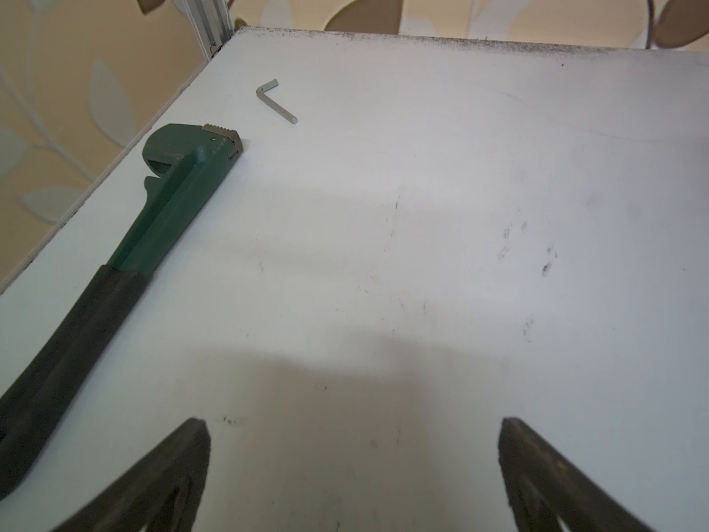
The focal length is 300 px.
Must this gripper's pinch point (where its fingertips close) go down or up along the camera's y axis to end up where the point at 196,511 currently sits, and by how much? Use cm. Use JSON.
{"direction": "down", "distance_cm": 1.9}

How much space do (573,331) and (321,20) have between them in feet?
1.35

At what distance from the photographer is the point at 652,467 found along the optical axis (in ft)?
0.40

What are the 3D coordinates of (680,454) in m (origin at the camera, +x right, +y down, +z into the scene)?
(0.136, 0.073, 0.124)

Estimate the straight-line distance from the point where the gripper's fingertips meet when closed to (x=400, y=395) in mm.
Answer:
50

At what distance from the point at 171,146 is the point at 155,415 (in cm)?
16.2

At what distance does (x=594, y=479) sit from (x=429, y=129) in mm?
226

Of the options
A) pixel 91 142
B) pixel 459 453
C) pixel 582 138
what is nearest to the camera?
pixel 459 453

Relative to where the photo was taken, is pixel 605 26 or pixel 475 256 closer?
pixel 475 256

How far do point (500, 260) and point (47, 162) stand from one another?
35.6cm

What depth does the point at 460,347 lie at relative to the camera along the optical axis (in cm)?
15.0

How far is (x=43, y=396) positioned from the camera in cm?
13.4

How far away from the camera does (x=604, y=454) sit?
125mm

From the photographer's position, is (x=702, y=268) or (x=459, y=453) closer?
(x=459, y=453)

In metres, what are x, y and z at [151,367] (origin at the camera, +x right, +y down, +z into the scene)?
(-0.104, 0.049, 0.152)

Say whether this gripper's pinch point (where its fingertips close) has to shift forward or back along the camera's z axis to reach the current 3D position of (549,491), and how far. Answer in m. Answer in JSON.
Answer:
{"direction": "back", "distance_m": 0.024}

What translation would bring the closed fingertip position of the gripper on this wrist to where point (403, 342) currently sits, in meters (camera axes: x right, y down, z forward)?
(0.025, -0.013, 0.057)

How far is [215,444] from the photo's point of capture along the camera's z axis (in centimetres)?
13.3

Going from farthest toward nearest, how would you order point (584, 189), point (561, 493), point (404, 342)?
point (584, 189)
point (404, 342)
point (561, 493)

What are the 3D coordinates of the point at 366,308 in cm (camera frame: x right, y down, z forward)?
(0.7, 2.2, 16.3)

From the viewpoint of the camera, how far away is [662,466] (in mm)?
122

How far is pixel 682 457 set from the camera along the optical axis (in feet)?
0.40

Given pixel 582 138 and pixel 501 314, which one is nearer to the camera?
pixel 501 314

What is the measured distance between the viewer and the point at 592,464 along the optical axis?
123 mm

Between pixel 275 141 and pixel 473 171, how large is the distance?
0.16 metres

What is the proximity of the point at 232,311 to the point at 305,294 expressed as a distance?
41 mm

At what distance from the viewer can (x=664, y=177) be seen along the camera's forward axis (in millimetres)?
205
